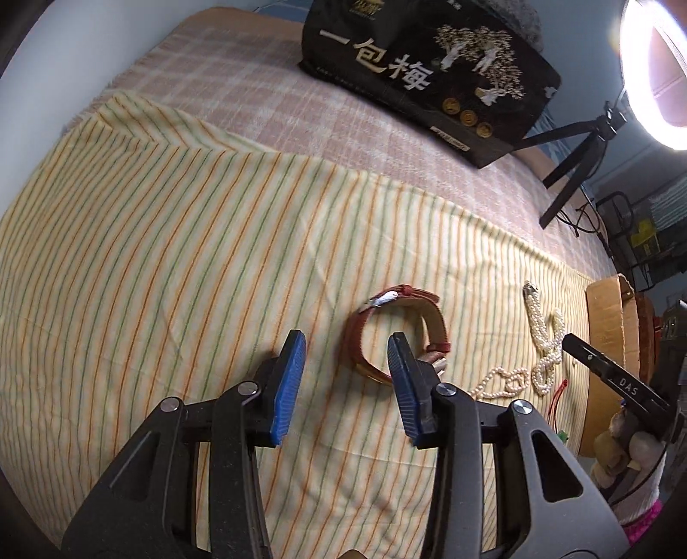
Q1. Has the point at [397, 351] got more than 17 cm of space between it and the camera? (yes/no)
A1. No

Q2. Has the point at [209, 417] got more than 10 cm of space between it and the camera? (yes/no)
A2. No

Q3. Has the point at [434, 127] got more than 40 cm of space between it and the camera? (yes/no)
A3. No

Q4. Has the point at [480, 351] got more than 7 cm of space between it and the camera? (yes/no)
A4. Yes

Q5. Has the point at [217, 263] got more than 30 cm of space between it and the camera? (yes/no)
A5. No

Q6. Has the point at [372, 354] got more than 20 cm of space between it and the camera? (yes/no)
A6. No

